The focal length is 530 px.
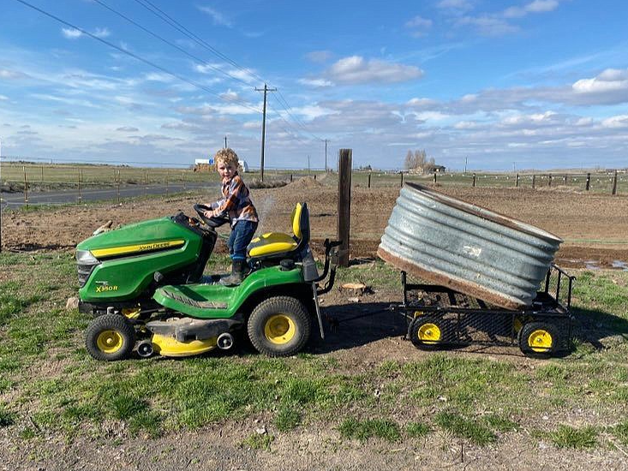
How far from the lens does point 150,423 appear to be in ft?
11.8

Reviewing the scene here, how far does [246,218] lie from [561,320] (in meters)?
3.16

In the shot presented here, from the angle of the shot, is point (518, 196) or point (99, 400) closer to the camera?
point (99, 400)

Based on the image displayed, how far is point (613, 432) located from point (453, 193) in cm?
2645

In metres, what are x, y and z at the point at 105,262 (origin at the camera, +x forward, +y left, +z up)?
(4.68, 1.84, -0.24)

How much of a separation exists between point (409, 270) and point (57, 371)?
124 inches

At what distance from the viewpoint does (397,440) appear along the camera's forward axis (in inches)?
137

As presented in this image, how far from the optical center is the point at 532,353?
4969 millimetres

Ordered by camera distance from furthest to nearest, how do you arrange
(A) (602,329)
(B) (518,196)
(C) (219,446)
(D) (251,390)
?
1. (B) (518,196)
2. (A) (602,329)
3. (D) (251,390)
4. (C) (219,446)

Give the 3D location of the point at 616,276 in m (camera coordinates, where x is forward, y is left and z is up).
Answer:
(8.54, -4.85, -0.65)

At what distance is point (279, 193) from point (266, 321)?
2198 centimetres

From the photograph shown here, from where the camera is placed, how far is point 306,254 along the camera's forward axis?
5.04 metres

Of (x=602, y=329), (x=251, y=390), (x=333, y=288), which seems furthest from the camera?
(x=333, y=288)

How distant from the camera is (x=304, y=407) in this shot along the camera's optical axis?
3892 millimetres

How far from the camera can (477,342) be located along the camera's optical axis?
5.29 m

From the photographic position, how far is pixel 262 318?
478 centimetres

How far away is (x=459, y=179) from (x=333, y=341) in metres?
59.2

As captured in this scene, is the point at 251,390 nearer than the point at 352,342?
Yes

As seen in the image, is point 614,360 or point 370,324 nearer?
point 614,360

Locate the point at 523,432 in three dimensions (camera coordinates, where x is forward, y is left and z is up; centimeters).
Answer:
(362, -143, -134)

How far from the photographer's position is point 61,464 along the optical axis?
317cm

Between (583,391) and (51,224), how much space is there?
44.0ft

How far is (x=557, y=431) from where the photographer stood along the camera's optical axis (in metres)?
3.62
